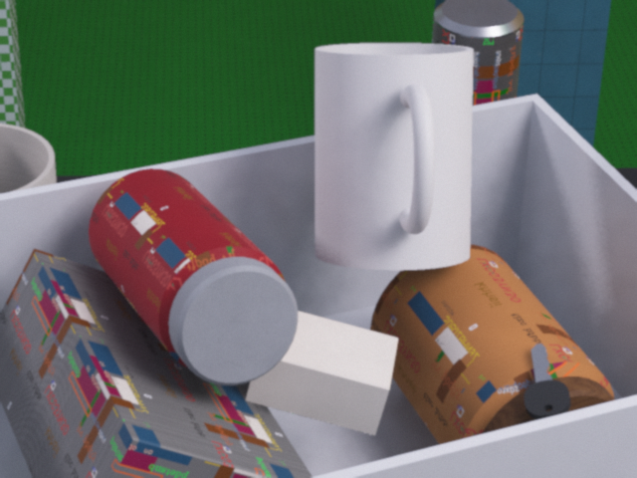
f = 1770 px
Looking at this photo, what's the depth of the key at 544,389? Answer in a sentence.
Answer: The picture puts the key at 544,389 at a depth of 81.7 cm.
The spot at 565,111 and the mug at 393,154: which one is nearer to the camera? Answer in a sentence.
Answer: Checking the spot at 565,111 against the mug at 393,154, the one with less depth is the mug at 393,154.
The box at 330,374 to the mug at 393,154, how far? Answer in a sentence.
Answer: The mug at 393,154 lies at a distance from the box at 330,374 of about 11.1 cm.
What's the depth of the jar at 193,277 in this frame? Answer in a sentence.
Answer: The range from the camera to the jar at 193,277 is 77.2 cm.
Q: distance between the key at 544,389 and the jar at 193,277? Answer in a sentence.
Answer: The direct distance between the key at 544,389 and the jar at 193,277 works out to 17.4 cm.
